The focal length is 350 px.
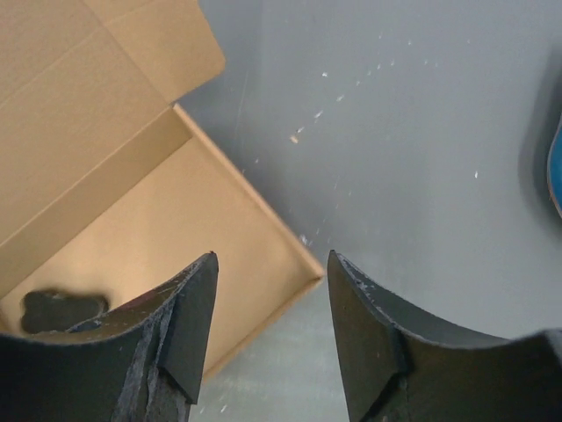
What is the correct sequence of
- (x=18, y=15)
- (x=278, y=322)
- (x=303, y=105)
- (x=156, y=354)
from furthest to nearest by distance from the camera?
1. (x=303, y=105)
2. (x=278, y=322)
3. (x=18, y=15)
4. (x=156, y=354)

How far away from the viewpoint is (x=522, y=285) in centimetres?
30.2

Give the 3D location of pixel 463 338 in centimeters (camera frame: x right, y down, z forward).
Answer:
(3.5, 2.4, 6.6)

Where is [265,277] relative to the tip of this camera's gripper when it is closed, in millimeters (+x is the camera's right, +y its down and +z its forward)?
(-10, 37, 163)

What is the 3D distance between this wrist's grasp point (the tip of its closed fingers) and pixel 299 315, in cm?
17.5

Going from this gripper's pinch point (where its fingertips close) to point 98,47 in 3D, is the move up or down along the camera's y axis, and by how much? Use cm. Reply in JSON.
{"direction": "up", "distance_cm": 12.3}

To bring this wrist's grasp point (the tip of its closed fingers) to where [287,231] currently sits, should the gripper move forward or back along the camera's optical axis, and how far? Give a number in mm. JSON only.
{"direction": "forward", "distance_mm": 106}

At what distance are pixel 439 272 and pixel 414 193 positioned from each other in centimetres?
7.4

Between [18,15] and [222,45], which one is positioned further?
[222,45]

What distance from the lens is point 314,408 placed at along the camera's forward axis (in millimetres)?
297

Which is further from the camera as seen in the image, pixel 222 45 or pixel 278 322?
pixel 222 45

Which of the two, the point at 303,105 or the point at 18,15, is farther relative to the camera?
the point at 303,105

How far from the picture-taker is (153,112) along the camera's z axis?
0.270 meters

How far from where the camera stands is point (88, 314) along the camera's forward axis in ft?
0.969

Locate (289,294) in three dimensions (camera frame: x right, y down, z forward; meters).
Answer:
(0.008, 0.073, 0.309)

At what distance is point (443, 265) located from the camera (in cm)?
30.8

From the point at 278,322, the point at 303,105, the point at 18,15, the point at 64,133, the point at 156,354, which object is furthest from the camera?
the point at 303,105

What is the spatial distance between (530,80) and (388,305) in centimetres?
35.4

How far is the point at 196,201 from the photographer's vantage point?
1.067 ft

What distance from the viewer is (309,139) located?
1.083 feet

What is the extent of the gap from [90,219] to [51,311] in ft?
0.283

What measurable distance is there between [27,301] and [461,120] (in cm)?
43.0

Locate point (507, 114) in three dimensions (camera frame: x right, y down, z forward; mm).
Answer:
(216, -95, 325)

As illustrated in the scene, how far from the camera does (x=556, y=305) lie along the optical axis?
298 mm

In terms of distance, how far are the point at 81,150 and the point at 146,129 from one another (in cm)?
5.1

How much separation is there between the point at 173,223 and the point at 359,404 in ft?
0.864

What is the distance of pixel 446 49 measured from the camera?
337 millimetres
